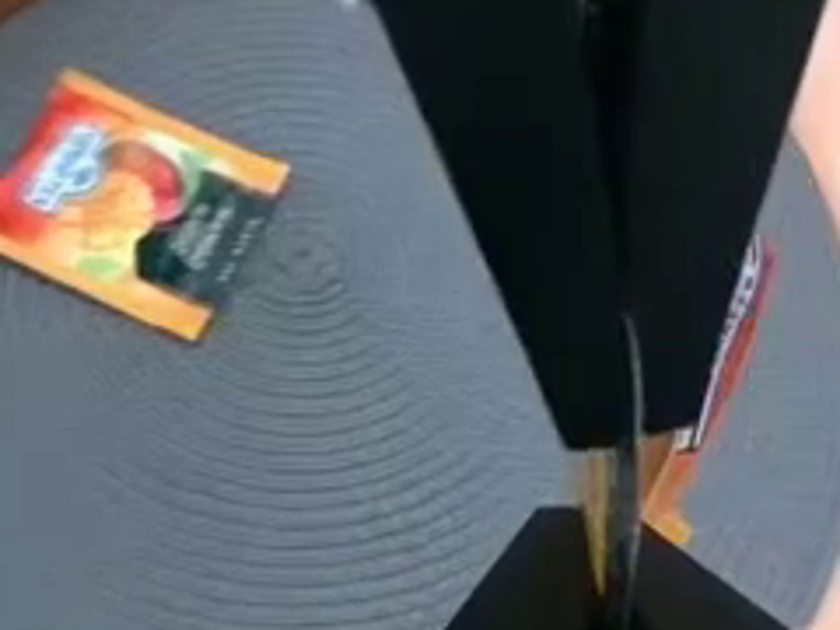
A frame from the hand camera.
Query: Width of the orange-yellow tea sachet greater than 2 inches?
A) No
B) Yes
Result: B) Yes
